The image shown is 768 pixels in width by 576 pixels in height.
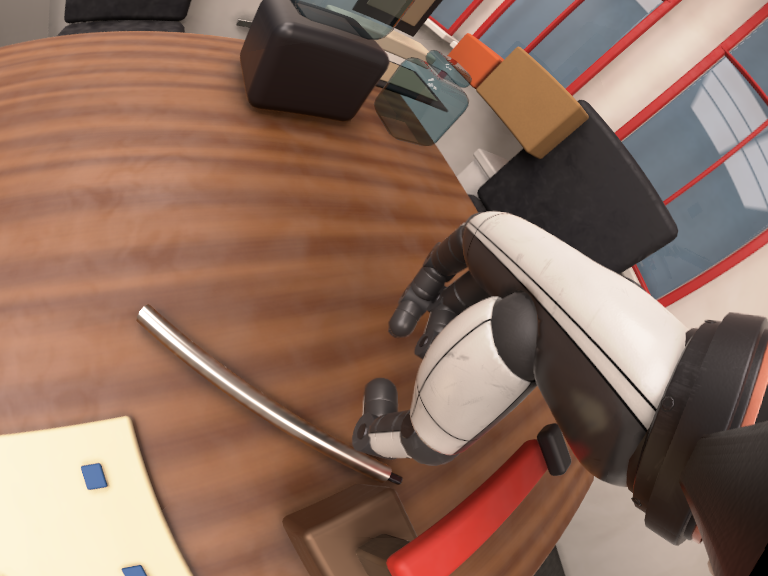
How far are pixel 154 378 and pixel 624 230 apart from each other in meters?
0.99

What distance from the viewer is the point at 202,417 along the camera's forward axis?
0.592ft

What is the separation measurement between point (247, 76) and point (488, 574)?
2.128 ft

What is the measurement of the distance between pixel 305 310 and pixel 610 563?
201.4 centimetres

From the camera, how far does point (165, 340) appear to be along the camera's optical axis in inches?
7.01

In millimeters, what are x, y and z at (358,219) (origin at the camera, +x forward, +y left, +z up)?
(353, 29, 77)

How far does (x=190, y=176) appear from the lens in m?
0.26

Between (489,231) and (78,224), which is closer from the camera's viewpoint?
(489,231)

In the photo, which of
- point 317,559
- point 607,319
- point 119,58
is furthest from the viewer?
point 119,58

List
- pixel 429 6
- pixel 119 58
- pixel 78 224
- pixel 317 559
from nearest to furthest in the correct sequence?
pixel 317 559
pixel 78 224
pixel 119 58
pixel 429 6

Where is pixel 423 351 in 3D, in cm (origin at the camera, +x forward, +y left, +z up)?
(19.5, -2.5, -4.0)

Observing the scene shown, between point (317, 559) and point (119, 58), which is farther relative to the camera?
point (119, 58)

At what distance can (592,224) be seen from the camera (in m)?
0.76

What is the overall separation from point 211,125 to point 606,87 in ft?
4.44

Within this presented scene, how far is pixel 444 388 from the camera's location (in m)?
0.11

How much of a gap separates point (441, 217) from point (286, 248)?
0.820 feet

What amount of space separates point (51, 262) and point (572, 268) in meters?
0.33

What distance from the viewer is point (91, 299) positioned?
164 millimetres

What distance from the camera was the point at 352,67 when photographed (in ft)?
1.10

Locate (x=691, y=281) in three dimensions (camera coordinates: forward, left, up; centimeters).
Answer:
(70.2, -101.9, 2.2)

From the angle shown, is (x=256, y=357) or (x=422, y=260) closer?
(x=256, y=357)

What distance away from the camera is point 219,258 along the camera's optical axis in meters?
0.24

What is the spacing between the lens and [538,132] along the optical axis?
747mm
